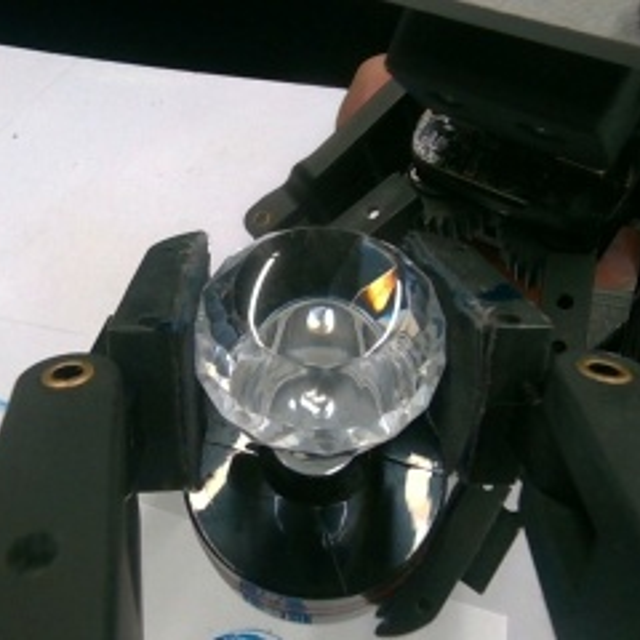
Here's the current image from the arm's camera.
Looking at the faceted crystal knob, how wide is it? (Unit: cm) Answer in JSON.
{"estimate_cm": 3.7}
